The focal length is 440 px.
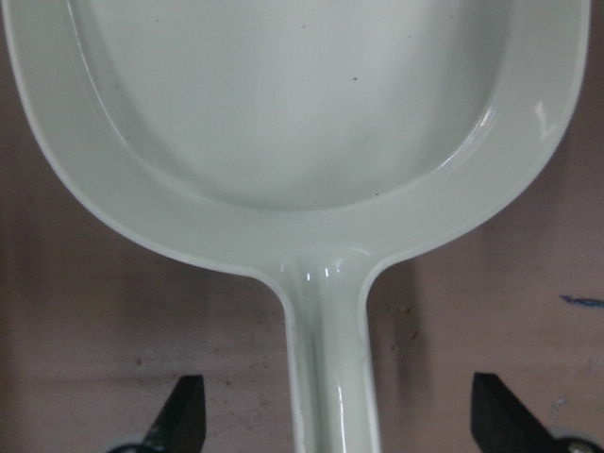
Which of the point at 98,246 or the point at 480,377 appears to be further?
the point at 98,246

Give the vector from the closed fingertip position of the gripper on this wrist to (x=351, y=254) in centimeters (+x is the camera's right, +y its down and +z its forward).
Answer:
(0.6, -4.7, 0.2)

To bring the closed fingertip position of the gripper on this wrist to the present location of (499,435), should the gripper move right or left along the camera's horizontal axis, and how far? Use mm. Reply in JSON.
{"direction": "right", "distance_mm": 44}

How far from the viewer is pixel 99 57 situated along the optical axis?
0.201 meters

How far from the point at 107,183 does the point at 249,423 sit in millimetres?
146

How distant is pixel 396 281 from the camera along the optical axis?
225 mm

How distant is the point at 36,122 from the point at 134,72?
63 mm

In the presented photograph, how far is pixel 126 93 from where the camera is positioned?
0.205 meters

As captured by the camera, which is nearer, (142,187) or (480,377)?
(480,377)

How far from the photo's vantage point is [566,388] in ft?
0.771

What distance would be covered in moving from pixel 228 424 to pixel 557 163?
0.709ft

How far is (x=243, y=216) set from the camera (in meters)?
0.208

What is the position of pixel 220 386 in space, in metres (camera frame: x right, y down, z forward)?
(-0.044, 0.085, 0.232)

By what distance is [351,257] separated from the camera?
0.161 meters

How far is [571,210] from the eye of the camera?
22.1cm

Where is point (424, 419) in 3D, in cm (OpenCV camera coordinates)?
(6.5, 10.4, 23.7)

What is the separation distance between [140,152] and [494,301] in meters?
0.192

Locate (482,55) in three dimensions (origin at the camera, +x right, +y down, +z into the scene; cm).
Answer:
(8.3, -8.0, 20.4)

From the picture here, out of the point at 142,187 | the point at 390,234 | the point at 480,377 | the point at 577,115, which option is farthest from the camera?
the point at 577,115

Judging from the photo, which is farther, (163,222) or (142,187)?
(142,187)

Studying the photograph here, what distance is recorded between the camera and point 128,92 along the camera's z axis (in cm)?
20.5

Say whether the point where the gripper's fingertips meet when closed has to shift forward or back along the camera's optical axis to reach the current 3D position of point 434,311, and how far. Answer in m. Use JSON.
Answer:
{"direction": "forward", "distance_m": 0.068}

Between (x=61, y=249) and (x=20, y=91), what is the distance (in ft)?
0.298

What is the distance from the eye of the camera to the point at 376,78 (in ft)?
0.684

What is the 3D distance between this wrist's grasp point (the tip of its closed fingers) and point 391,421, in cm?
9.6

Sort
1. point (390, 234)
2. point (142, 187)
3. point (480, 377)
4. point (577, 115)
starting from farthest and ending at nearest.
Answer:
point (577, 115)
point (142, 187)
point (390, 234)
point (480, 377)

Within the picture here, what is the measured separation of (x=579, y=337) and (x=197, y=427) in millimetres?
202
